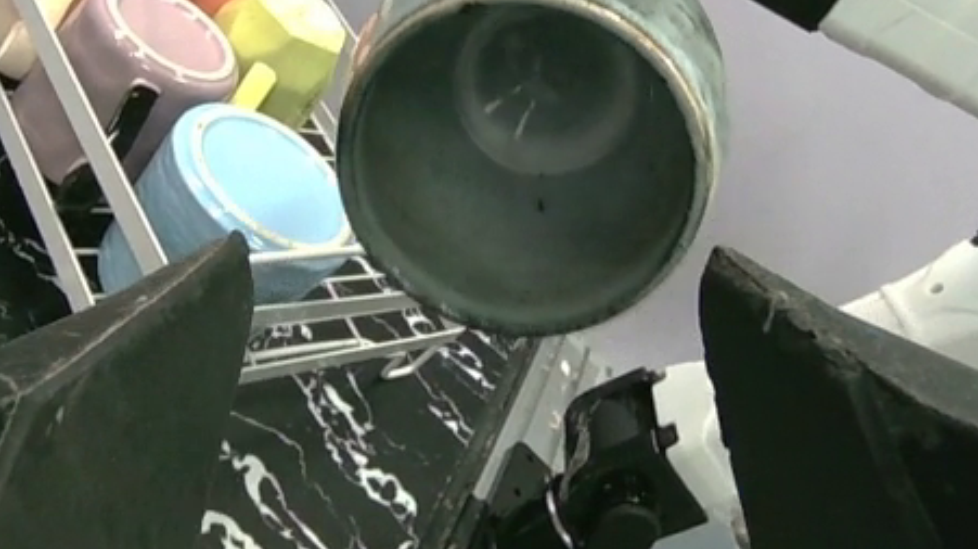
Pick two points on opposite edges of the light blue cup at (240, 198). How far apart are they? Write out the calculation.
Real size ~ 8.9 cm
Edges: (154, 156), (335, 246)
Size in pixels = sqrt((335 - 154)**2 + (246 - 156)**2) = 202 px
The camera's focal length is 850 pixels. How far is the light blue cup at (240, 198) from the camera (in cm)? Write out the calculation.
Depth = focal length * real size / size in pixels = 850 * 8.9 / 202 = 37.5 cm
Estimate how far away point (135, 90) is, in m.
0.393
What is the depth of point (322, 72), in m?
0.495
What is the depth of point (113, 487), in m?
0.098
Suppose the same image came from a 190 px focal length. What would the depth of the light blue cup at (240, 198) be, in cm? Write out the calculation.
Depth = focal length * real size / size in pixels = 190 * 8.9 / 202 = 8.4 cm
